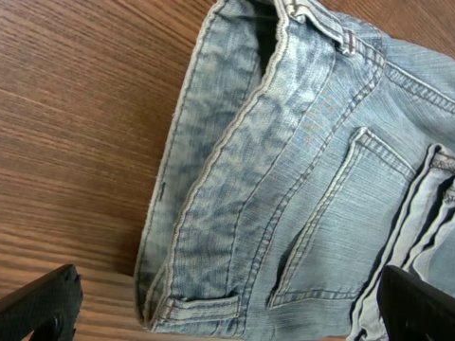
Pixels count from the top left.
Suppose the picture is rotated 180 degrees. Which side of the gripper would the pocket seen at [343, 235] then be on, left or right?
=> Left
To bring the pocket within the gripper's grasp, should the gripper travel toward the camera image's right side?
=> Yes
